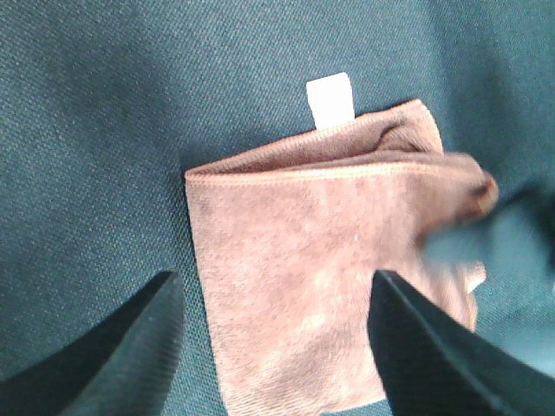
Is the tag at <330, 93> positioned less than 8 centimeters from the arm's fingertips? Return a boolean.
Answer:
False
